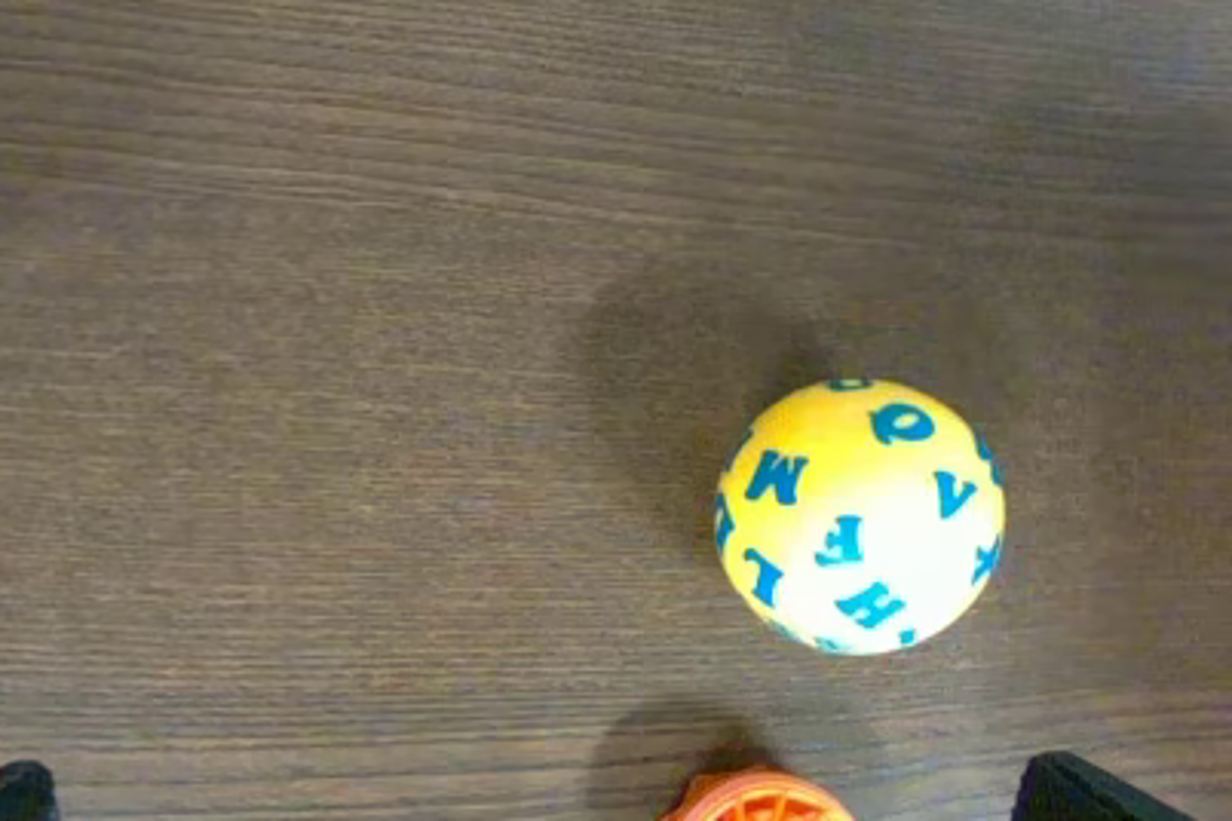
need width of the yellow ball
Reply in plain English.
About 6.3 cm across.
